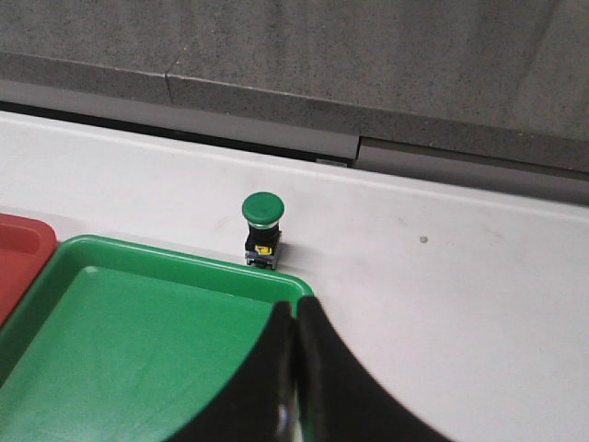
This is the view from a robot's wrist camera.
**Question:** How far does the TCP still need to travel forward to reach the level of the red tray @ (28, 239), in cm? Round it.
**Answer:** 31 centimetres

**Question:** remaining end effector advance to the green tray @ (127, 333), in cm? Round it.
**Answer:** 24 centimetres

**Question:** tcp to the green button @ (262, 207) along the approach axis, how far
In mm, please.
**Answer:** 282 millimetres

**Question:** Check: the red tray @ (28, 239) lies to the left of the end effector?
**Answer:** Yep

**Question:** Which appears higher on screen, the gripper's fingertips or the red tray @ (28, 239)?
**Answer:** The red tray @ (28, 239)

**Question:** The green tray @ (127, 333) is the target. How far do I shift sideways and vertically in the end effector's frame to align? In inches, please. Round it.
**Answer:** 6 inches to the left, then 7 inches down

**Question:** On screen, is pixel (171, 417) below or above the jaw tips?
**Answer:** Below

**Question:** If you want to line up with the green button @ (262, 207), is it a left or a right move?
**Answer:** Left

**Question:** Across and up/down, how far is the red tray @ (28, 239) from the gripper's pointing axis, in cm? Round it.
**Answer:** 26 centimetres to the left, then 11 centimetres down

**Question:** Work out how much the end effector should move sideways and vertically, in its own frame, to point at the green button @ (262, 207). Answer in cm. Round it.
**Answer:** 3 centimetres to the left, then 7 centimetres down

